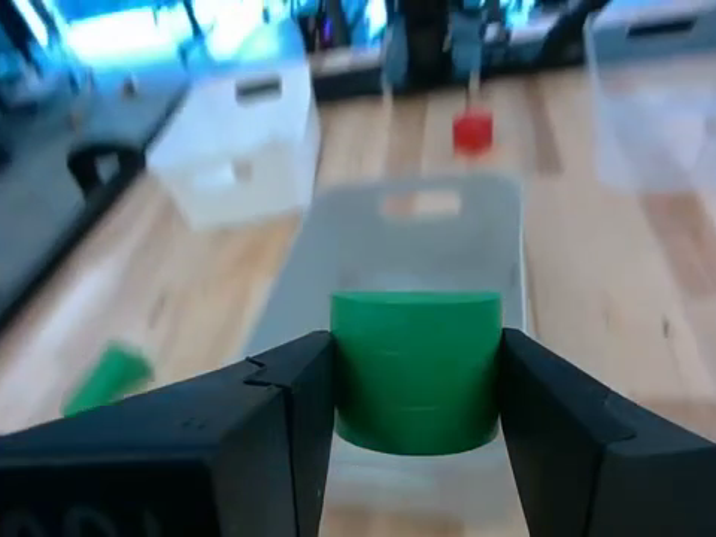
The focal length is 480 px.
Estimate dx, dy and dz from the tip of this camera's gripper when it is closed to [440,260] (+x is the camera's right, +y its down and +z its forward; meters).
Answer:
(0.050, -0.026, 0.253)

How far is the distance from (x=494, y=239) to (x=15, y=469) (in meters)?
0.325

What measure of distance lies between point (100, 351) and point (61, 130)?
143.17 inches

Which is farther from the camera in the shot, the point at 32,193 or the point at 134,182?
the point at 32,193

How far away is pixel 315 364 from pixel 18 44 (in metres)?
4.841

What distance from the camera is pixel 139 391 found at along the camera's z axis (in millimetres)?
353

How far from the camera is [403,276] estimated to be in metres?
0.373

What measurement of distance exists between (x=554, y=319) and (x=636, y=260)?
8.1 cm

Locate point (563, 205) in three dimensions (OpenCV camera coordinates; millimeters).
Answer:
(170, -53, 398)

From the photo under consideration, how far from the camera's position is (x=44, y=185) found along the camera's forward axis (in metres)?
2.765

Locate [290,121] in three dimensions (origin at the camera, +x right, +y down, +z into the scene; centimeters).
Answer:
(-7.9, -17.2, 56.9)

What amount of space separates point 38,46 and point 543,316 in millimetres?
4873

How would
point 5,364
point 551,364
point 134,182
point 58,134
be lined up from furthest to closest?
point 58,134, point 134,182, point 5,364, point 551,364

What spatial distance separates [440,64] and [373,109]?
10.0 cm

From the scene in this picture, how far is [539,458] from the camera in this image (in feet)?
0.240

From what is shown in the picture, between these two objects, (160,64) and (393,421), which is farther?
(160,64)

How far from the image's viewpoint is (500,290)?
0.340 metres

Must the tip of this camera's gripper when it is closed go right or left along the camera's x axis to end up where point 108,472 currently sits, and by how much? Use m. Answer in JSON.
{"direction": "left", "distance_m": 0.030}

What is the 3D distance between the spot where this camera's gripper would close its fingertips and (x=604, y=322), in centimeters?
24.6

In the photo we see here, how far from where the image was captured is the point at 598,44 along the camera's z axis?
50.2 centimetres

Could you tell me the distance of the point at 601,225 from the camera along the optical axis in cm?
37.0

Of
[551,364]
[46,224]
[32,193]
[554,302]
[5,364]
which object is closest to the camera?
[551,364]

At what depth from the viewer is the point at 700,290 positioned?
0.307 m

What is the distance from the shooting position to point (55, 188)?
2.695 meters

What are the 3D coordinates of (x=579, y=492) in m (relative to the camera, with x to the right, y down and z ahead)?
(0.028, 0.028, 0.060)

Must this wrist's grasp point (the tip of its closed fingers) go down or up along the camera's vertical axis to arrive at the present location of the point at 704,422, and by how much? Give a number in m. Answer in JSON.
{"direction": "down", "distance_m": 0.061}
